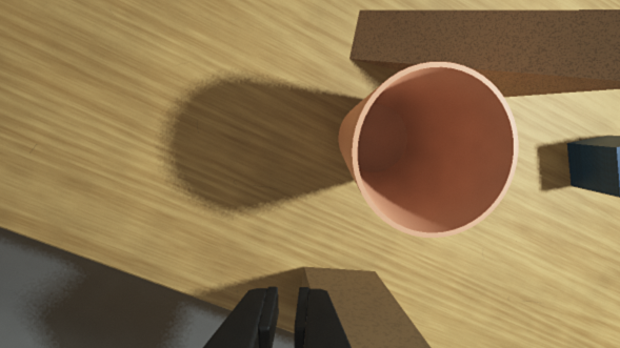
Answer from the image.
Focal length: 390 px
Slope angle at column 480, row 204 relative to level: 83°
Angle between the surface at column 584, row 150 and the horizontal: 90°
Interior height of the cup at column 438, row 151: 0.119 m
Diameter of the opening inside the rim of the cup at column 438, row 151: 0.090 m
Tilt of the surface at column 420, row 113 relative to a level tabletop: 82°
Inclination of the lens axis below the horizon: 79°
